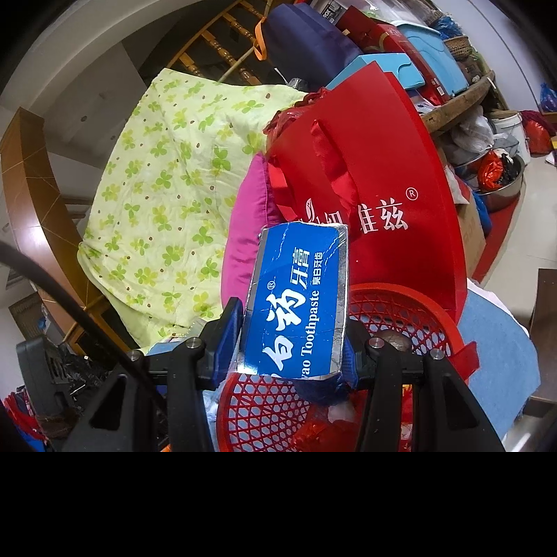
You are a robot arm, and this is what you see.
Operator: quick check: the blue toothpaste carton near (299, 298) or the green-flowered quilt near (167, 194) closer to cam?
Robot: The blue toothpaste carton
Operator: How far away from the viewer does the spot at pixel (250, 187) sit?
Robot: Approx. 0.365 meters
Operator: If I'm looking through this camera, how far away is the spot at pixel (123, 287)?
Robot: Approx. 0.887 meters
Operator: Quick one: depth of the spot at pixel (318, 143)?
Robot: Approx. 0.228 meters
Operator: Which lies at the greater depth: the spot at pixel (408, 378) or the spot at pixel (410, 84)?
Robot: The spot at pixel (410, 84)
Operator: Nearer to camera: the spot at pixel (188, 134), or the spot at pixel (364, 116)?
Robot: The spot at pixel (364, 116)
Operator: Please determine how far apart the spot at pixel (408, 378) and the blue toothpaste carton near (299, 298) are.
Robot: Approx. 0.066 meters
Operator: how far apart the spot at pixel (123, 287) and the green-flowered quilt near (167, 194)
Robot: Approx. 0.548 meters
